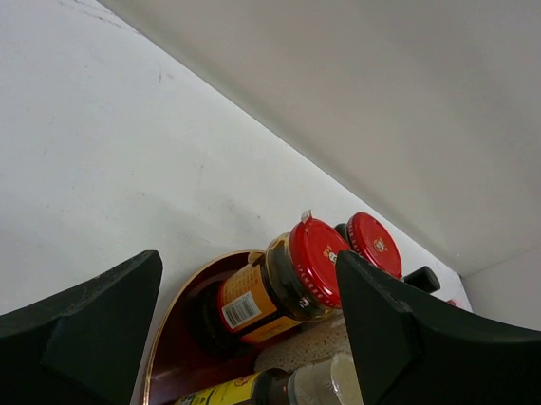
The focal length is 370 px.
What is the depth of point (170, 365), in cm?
27.8
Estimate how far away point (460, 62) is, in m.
0.54
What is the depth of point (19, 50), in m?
0.34
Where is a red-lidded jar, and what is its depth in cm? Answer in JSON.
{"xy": [286, 287], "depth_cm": 24.1}
